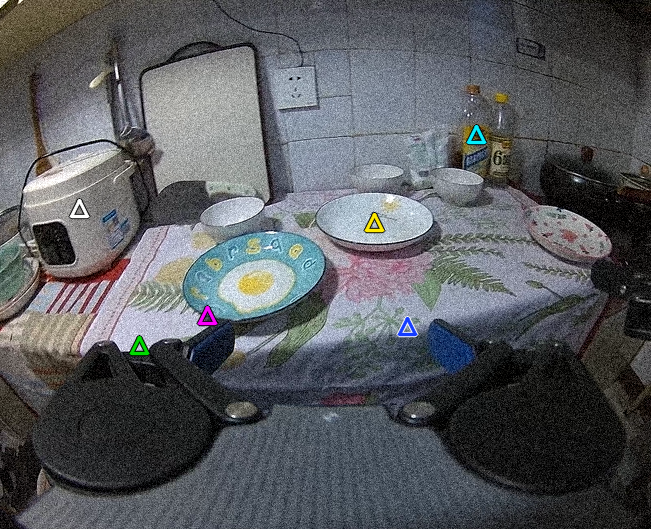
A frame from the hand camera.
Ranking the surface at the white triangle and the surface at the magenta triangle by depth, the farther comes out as the surface at the white triangle.
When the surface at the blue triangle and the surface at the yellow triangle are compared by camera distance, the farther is the surface at the yellow triangle.
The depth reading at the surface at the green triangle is 13 inches.
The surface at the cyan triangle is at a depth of 24 inches.
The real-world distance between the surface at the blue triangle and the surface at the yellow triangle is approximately 10 inches.
